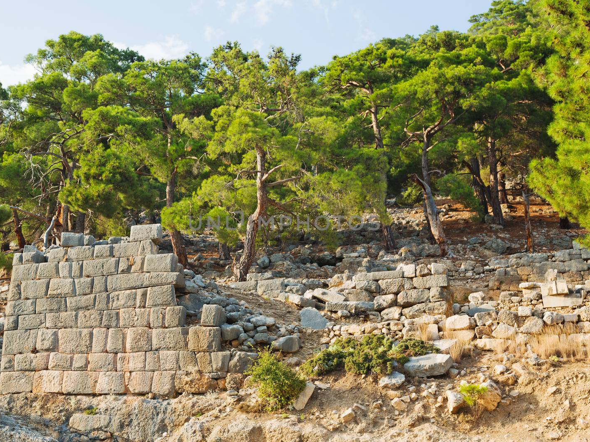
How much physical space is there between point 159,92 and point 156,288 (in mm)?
12261

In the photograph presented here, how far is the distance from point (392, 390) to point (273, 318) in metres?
2.36

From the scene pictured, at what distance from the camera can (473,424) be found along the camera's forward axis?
695cm

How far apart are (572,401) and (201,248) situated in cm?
1931

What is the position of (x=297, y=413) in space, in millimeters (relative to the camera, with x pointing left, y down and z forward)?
(-32, 2516, 7417)

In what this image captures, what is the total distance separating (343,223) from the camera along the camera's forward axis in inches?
768

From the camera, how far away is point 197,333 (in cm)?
835

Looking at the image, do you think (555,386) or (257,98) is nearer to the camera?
(555,386)

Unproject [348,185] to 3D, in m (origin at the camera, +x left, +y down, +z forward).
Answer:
(-1.47, -0.98, 15.71)

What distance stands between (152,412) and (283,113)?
11684 mm

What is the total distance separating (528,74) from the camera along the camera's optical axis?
72.2 feet

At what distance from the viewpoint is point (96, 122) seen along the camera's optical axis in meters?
18.3

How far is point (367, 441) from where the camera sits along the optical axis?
681 centimetres

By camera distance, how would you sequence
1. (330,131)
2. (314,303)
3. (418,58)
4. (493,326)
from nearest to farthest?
(493,326) < (314,303) < (330,131) < (418,58)

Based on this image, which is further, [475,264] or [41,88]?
[41,88]

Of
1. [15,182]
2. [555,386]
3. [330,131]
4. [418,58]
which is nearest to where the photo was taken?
[555,386]

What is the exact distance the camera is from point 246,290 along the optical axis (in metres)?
12.2

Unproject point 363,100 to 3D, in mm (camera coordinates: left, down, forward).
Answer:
(-2712, -4775, 22470)

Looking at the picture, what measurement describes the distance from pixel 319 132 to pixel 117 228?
770 cm

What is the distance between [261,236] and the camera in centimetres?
2074

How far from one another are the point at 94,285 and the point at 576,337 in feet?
23.9

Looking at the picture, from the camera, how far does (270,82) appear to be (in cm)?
1783
